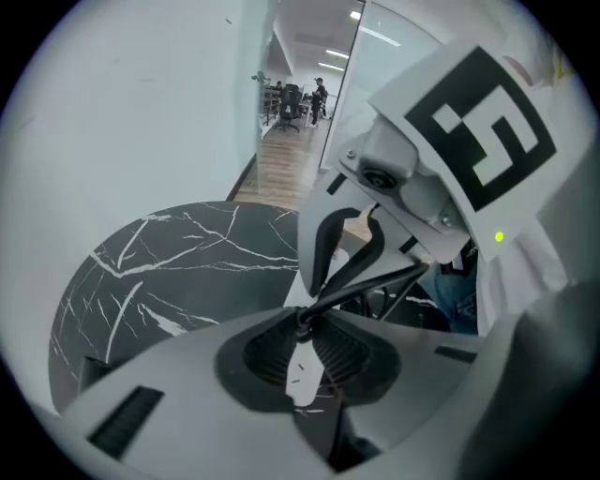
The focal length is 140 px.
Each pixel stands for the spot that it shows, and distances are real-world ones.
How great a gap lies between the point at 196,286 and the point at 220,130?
110.5cm

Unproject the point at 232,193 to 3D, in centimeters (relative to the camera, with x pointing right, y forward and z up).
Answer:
(-64.2, 121.8, 43.7)

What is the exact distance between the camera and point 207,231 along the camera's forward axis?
195 millimetres

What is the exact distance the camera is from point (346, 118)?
4.650ft

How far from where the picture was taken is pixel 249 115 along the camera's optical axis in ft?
3.704

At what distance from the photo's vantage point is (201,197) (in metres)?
0.734

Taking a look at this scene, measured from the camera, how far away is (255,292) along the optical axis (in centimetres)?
15.8

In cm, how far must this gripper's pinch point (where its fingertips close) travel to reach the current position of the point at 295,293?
3.4

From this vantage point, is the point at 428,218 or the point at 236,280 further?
the point at 236,280

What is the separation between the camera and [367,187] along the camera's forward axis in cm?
9.5

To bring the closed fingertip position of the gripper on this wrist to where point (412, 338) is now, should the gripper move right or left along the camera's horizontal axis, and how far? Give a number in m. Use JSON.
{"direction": "right", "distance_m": 0.030}

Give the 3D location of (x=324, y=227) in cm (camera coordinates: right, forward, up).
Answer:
(2.0, 11.6, 1.1)

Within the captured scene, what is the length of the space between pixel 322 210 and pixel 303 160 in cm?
224.3

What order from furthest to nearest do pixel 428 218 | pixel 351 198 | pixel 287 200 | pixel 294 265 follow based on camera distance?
pixel 287 200
pixel 294 265
pixel 351 198
pixel 428 218

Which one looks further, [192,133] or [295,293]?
[192,133]

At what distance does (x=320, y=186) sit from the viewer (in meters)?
0.110

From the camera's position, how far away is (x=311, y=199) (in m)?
0.114

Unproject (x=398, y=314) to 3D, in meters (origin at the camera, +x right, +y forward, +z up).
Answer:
(0.142, 0.166, -0.108)

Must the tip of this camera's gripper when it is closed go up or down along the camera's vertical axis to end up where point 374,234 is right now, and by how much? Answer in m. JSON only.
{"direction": "up", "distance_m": 0.058}

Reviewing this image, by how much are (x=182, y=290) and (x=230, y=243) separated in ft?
0.292

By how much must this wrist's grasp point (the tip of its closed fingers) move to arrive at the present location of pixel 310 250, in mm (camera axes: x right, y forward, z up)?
(1, 14, 44)

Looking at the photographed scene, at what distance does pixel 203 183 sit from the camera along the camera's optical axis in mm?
736

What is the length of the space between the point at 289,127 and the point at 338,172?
13.581 feet

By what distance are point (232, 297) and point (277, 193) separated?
4.592ft

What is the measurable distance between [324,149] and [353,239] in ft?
6.502

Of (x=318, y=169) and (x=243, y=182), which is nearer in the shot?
(x=243, y=182)

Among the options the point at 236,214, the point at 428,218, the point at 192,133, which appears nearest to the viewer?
the point at 428,218
